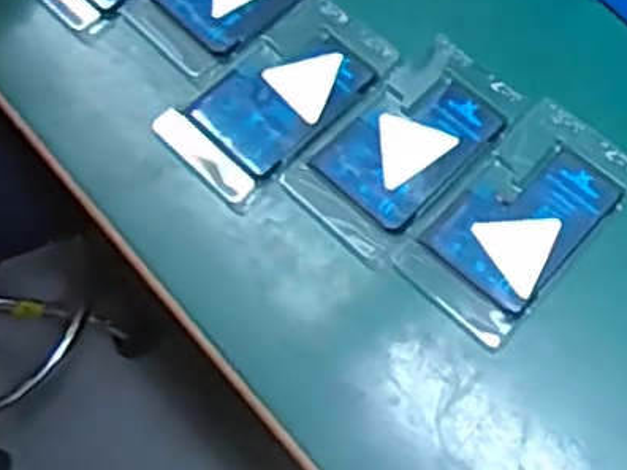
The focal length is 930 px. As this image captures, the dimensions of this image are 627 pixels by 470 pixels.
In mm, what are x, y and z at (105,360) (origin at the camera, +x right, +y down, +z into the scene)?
(-251, 152, 1285)

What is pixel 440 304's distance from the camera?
477mm

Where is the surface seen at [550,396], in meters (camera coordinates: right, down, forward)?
(0.116, 0.079, 0.451)

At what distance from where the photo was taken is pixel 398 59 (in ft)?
1.743

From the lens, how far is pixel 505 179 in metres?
0.492

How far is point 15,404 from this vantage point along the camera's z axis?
1.201 metres

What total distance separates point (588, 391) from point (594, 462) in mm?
33

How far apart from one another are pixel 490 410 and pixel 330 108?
0.190 m

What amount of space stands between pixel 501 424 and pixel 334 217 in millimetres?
138

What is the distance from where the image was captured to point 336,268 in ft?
1.629

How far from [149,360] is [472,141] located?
892 millimetres

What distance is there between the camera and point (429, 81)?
0.520 m

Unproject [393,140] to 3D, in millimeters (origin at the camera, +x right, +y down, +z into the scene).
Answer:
(45, -52, 512)

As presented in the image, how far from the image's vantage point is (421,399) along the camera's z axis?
0.459 metres

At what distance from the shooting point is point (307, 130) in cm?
52.2

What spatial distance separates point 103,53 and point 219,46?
0.076m

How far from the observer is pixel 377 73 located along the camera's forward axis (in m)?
0.529
